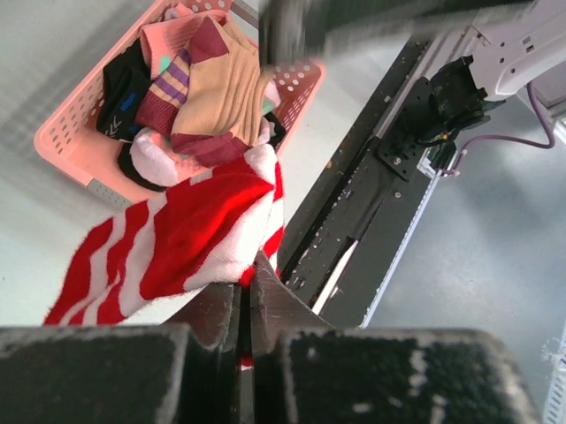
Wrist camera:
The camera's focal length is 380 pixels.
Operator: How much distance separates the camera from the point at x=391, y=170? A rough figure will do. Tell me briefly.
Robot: The point at x=391, y=170 appears at a camera distance of 60 centimeters.
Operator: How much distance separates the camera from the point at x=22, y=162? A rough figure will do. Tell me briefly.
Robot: The point at x=22, y=162 appears at a camera distance of 39 centimeters.
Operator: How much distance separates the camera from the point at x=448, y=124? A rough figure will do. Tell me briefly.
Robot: The point at x=448, y=124 appears at a camera distance of 56 centimeters.
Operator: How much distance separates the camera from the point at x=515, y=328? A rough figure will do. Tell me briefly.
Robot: The point at x=515, y=328 appears at a camera distance of 64 centimeters.
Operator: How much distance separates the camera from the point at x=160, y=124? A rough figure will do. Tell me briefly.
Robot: The point at x=160, y=124 appears at a camera distance of 42 centimeters.
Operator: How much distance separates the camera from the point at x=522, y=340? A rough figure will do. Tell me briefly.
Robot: The point at x=522, y=340 appears at a camera distance of 64 centimeters.
